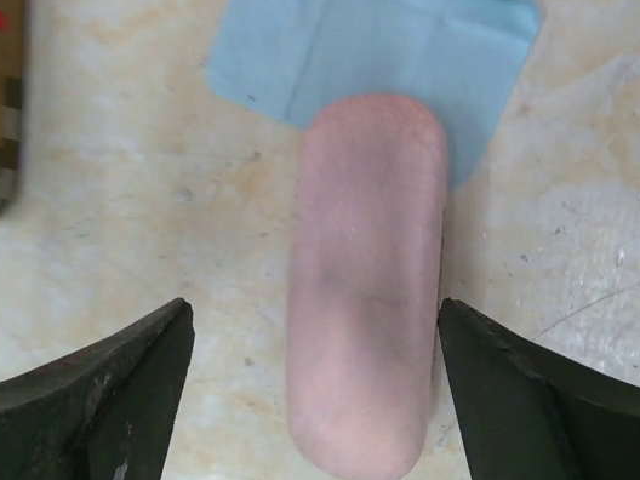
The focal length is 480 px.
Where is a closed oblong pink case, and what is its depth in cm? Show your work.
Pixel: (366, 252)
Endpoints: (348, 478), (378, 93)
Apparent span = √((378 - 348)² + (478 - 93)²) = 386 px
True span ≈ 15.8 cm
Distance = focal length × true span / apparent span = 480 × 15.8 / 386 = 19.6 cm
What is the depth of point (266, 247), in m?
0.230
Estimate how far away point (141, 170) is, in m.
0.246
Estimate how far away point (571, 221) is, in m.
0.194
